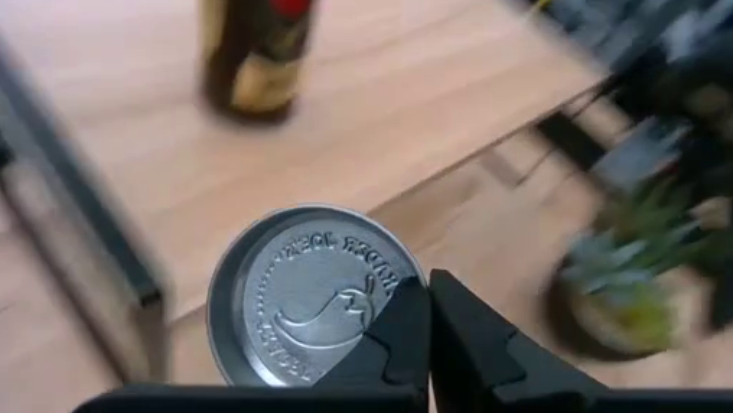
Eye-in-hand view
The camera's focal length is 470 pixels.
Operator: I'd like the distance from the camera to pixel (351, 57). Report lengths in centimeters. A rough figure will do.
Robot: It's about 30 cm away.
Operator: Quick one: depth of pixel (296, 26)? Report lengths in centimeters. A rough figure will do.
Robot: About 20 cm.
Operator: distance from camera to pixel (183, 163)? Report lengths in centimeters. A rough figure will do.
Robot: Around 21 cm.
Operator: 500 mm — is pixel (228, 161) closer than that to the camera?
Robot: yep
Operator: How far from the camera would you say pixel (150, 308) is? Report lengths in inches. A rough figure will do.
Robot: Around 6 in.
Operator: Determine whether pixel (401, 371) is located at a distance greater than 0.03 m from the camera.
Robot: yep
